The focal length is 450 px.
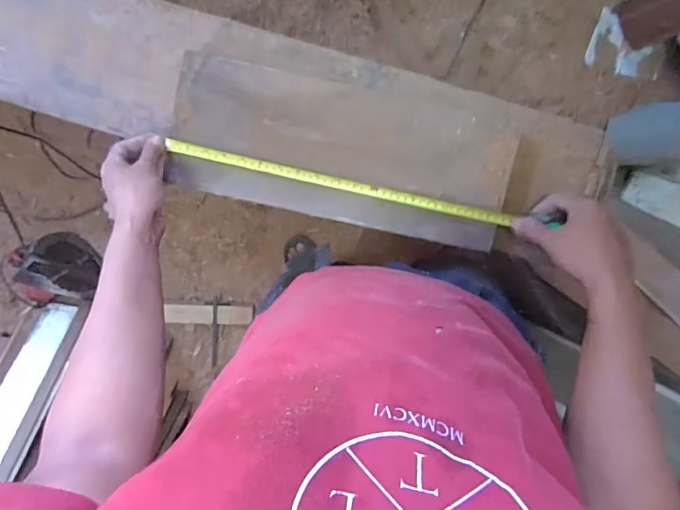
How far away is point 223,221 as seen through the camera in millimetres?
1372

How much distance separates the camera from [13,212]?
136.8cm

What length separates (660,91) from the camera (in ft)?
3.81

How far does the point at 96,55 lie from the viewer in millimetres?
643

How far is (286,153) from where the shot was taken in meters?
0.60

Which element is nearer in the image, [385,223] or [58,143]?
[385,223]

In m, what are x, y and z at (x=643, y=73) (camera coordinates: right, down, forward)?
(0.789, -0.473, 1.161)

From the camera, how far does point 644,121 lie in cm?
116.3

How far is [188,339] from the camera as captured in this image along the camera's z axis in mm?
1447

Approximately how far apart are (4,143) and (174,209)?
1.779 ft

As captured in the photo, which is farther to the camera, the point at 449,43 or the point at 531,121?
the point at 449,43

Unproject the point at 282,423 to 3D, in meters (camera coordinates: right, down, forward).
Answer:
(-0.030, 0.088, 0.234)

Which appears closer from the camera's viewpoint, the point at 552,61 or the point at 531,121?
the point at 531,121

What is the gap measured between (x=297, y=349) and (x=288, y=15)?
1.05 meters

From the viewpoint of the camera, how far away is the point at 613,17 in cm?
113.2

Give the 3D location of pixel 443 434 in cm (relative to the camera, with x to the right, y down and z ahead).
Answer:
(5.6, 9.7, 24.0)

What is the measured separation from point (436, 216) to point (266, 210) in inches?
33.89

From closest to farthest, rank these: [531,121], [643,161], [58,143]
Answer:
[531,121], [643,161], [58,143]

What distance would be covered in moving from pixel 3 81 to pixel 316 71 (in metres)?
0.46

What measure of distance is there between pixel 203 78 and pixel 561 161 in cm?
50.6

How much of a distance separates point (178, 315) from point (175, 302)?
0.04m

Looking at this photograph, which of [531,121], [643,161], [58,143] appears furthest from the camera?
[58,143]

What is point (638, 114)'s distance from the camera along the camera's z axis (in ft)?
3.90
